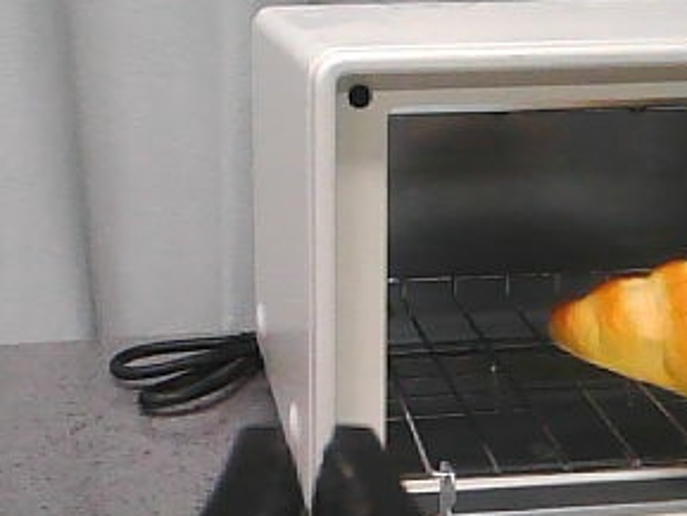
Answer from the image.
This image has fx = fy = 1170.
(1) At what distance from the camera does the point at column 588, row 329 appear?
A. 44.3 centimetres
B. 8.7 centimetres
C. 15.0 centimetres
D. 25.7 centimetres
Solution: A
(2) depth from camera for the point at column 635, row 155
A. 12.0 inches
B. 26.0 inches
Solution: B
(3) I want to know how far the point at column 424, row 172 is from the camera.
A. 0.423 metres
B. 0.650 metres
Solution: B
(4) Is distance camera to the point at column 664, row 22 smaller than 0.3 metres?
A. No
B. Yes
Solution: A
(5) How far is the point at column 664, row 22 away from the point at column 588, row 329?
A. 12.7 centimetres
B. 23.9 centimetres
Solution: A
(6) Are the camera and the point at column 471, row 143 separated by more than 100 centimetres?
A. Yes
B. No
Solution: B
